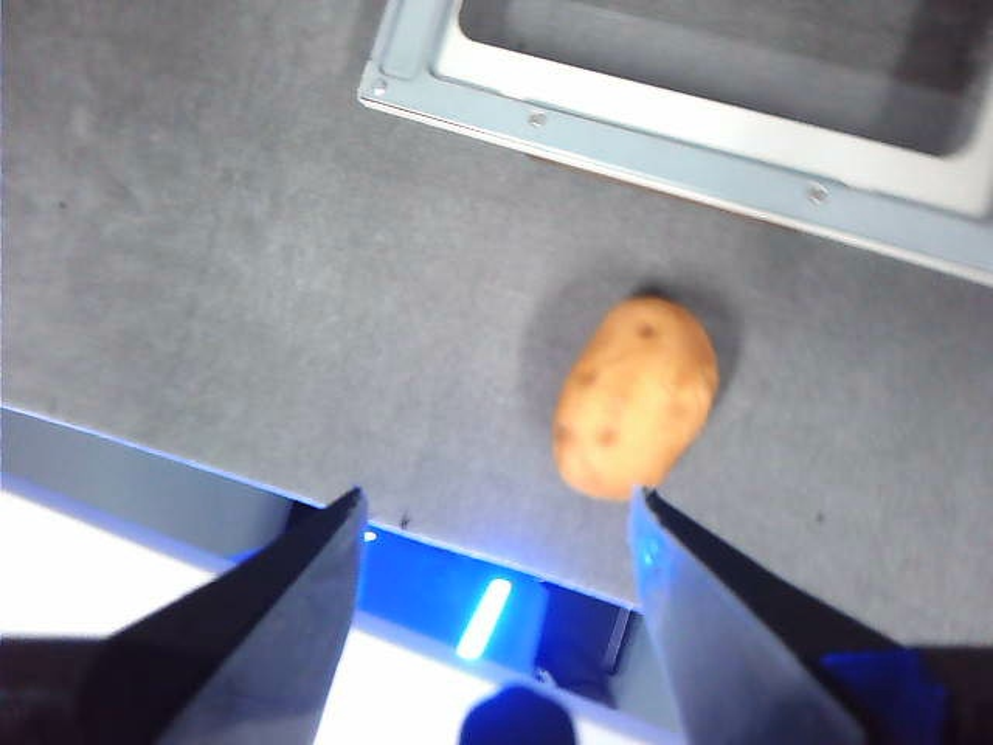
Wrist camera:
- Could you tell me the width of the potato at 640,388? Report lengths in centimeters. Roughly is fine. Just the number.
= 6
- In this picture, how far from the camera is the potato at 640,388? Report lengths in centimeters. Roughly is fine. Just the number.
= 29
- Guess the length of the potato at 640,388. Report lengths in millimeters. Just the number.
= 91
